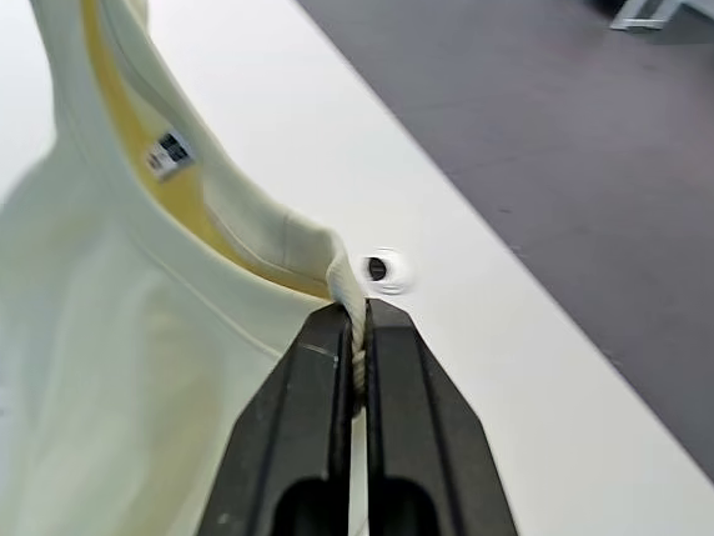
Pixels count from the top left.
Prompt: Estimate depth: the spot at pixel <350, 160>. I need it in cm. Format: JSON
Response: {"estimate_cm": 46.7}

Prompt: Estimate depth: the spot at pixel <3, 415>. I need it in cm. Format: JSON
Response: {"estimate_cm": 22.3}

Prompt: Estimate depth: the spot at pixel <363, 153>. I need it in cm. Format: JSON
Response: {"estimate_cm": 48.1}

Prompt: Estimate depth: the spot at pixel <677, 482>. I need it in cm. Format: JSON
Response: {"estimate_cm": 28.8}

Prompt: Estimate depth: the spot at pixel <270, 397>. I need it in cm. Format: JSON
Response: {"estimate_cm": 6.4}

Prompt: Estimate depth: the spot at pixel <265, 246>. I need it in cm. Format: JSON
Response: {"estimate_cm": 10.9}

